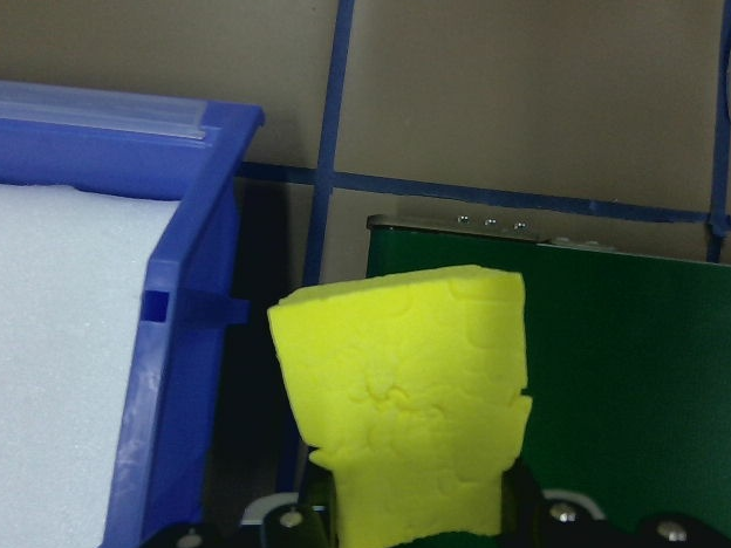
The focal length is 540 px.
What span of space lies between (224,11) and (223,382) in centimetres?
21.3

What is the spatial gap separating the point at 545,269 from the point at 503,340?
0.377ft

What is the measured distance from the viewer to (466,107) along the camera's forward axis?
0.317 m

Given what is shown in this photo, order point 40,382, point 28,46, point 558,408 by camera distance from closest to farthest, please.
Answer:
point 558,408 < point 40,382 < point 28,46

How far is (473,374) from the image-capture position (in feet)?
0.451

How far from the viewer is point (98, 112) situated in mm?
244

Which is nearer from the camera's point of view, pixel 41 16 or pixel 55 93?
pixel 55 93

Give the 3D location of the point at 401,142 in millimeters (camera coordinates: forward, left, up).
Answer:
(314, -21, 77)

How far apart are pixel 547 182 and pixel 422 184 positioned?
72mm

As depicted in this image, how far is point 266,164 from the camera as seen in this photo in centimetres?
31.0

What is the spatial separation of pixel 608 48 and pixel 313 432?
0.298 m

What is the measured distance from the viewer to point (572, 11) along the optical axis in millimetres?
316

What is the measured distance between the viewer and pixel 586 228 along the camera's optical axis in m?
0.308

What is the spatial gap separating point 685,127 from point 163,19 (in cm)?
30.9

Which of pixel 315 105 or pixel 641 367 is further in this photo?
pixel 315 105

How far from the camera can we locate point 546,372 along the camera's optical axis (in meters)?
0.238

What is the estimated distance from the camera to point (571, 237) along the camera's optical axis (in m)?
0.307

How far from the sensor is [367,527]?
13.9 cm

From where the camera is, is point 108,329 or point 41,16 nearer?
point 108,329

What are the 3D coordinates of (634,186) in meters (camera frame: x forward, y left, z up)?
(0.311, -0.155, 0.050)

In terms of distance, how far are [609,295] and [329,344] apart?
0.158 meters

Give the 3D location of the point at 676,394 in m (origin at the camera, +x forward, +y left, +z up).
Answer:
(0.239, -0.138, -0.053)

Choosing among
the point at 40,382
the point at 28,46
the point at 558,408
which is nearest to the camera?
the point at 558,408
